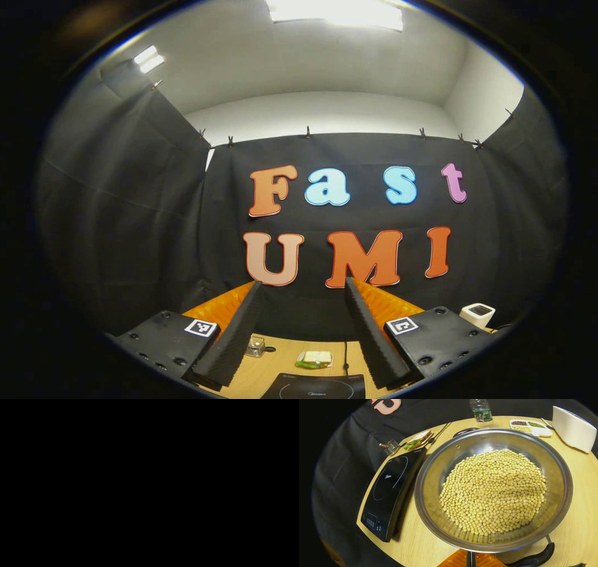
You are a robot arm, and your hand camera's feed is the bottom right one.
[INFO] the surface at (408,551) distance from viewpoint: 0.213 m.
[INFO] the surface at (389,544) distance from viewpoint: 0.252 m.
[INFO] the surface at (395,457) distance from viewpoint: 0.450 m.
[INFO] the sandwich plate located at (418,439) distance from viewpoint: 0.492 m.
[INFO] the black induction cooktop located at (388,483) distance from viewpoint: 0.330 m.
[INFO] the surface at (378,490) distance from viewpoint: 0.343 m.
